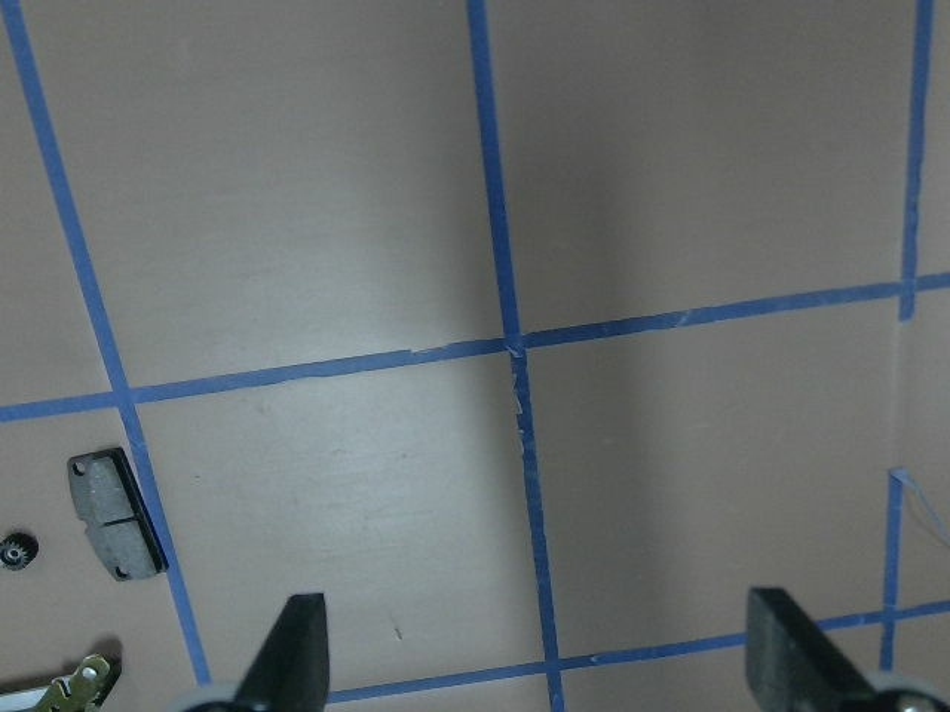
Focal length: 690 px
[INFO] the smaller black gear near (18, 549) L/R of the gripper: left
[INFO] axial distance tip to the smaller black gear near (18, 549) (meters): 0.261
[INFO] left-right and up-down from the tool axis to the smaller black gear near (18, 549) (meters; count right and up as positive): (-0.305, -0.093)
